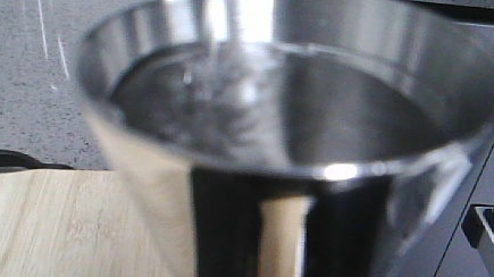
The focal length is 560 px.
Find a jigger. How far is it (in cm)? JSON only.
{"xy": [285, 186], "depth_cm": 5.2}
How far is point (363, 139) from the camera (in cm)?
11.2
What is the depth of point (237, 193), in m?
0.054
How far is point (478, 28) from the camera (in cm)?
77.8
